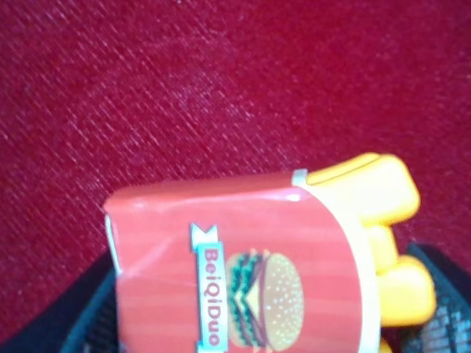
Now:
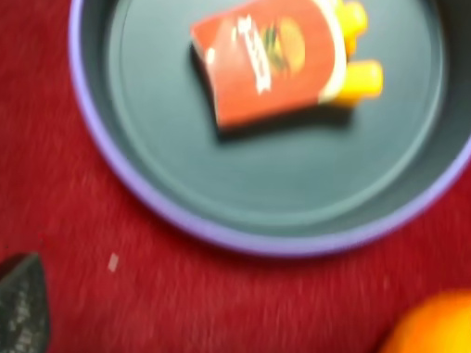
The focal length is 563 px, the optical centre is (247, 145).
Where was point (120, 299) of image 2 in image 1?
out of view
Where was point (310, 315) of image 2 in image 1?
out of view
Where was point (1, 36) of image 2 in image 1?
out of view
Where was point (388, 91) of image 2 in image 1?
out of view
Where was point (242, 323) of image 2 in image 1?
out of view
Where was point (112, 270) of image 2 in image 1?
out of view
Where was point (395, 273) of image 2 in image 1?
out of view
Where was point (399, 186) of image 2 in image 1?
out of view
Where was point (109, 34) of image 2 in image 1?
out of view
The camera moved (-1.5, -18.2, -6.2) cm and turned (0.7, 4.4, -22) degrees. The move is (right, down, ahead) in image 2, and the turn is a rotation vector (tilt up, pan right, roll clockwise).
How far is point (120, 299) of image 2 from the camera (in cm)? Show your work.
Same point in image 1: out of view, so can't triangulate
Depth by eye ~ 22.0 cm
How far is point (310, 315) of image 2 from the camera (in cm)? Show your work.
Same point in image 1: out of view, so can't triangulate
Depth by eye ~ 22.7 cm
